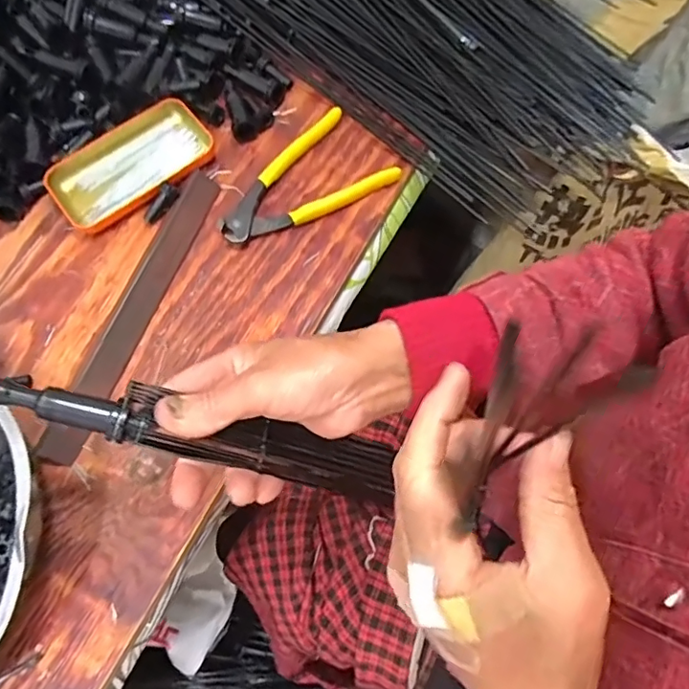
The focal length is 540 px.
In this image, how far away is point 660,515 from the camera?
0.770 ft

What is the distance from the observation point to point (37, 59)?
1.641ft

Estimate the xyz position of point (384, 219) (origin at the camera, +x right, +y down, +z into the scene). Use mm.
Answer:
(36, -113, 485)

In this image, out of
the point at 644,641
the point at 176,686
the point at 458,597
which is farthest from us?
the point at 176,686

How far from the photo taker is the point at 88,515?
400 mm

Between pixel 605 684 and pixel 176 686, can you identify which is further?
pixel 176 686

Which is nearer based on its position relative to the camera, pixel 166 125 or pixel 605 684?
pixel 605 684

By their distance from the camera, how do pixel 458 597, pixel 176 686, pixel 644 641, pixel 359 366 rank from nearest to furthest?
1. pixel 458 597
2. pixel 644 641
3. pixel 359 366
4. pixel 176 686

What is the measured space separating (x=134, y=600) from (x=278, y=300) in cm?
24.9

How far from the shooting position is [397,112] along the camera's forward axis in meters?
0.508

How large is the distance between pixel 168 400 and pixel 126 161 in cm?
30.7

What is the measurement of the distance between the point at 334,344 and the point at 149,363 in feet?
0.680

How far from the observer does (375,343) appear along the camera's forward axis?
0.305 metres

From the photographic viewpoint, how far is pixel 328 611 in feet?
1.773

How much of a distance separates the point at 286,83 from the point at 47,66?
0.222 m

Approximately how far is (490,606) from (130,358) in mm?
349

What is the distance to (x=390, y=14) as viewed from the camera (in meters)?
0.516

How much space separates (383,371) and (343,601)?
0.340 meters

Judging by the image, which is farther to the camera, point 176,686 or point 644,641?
point 176,686

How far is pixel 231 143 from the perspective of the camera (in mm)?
507

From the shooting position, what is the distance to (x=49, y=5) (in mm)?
528

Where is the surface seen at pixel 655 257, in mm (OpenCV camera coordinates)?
(180, -50, 311)

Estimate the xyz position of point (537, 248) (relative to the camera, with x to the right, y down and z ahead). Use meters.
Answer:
(0.247, -0.123, 0.687)
